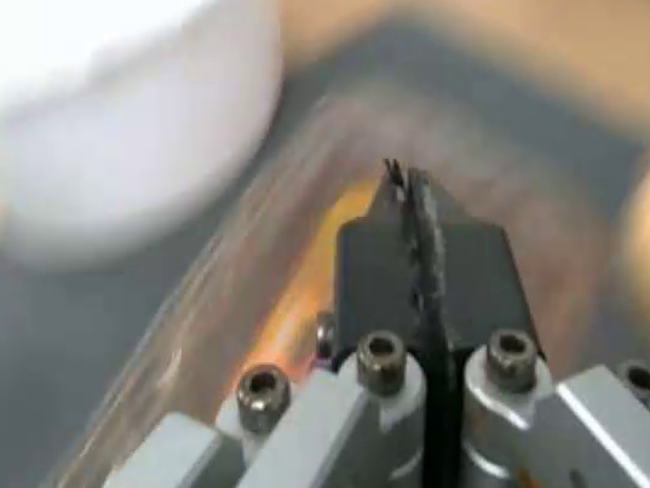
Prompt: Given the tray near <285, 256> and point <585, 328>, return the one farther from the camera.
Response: the tray near <285, 256>

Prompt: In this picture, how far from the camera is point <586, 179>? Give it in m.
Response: around 0.27 m

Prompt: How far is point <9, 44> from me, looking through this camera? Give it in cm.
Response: around 41 cm

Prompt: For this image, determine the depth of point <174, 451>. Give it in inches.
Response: around 3 in

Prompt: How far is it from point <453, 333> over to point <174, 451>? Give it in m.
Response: around 0.05 m

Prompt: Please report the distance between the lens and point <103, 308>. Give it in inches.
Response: around 12 in

